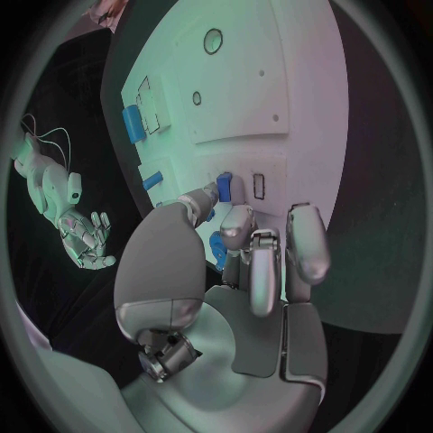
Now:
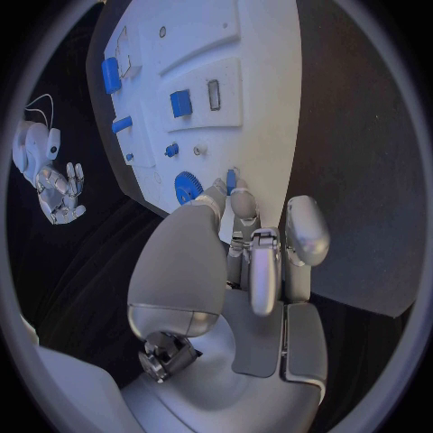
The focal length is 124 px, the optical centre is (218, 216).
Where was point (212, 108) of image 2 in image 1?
[256, 197]
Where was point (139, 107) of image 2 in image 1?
[170, 166]
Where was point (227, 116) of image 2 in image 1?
[271, 206]
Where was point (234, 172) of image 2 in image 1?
hidden
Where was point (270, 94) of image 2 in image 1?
[310, 193]
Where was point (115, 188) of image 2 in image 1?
[133, 214]
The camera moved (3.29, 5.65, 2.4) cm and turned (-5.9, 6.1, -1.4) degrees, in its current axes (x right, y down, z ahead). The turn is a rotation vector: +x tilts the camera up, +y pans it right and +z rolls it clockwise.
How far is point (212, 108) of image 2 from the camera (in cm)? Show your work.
Match in image 1: (256, 197)
Lens distortion: too large to triangulate
Depth ~ 10.5 cm
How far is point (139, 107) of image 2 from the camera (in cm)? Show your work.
Match in image 1: (170, 166)
Lens distortion: too large to triangulate
Depth ~ 14.9 cm
